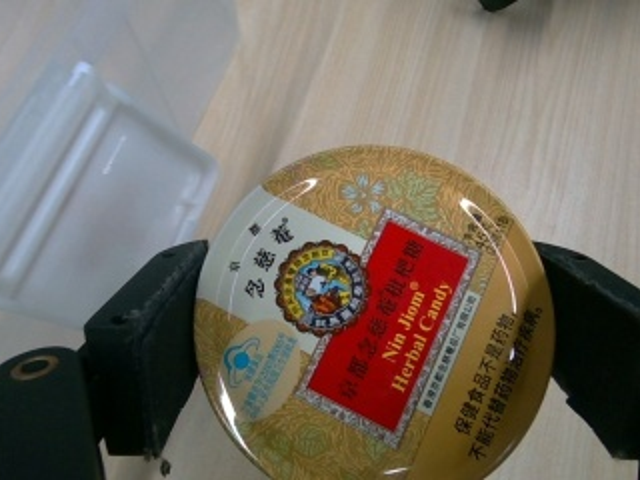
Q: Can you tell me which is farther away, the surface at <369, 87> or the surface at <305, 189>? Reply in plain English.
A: The surface at <369, 87> is deeper.
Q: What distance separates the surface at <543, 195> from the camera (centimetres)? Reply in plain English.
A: Close to 21.8 centimeters.
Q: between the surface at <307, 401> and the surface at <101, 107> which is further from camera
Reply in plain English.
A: The surface at <101, 107> is further away.
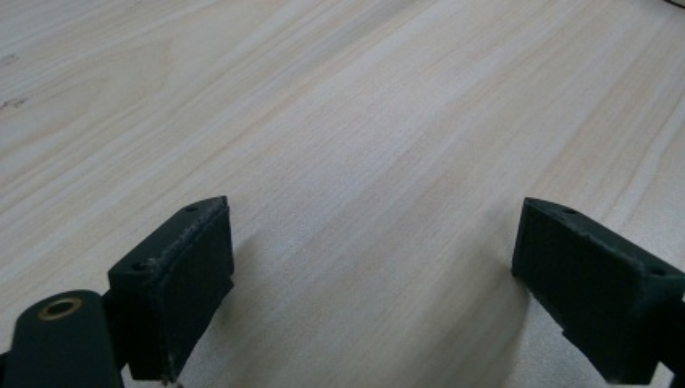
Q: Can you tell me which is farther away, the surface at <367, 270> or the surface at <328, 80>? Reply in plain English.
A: The surface at <328, 80> is deeper.
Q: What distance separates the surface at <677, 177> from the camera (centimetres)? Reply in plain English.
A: Close to 12.0 centimeters.
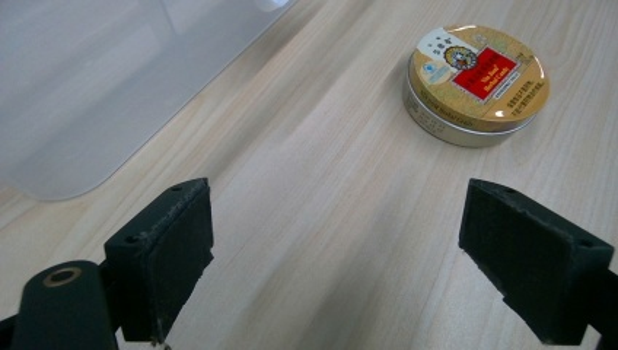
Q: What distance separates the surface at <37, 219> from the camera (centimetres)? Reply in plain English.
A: Close to 14.6 centimeters.
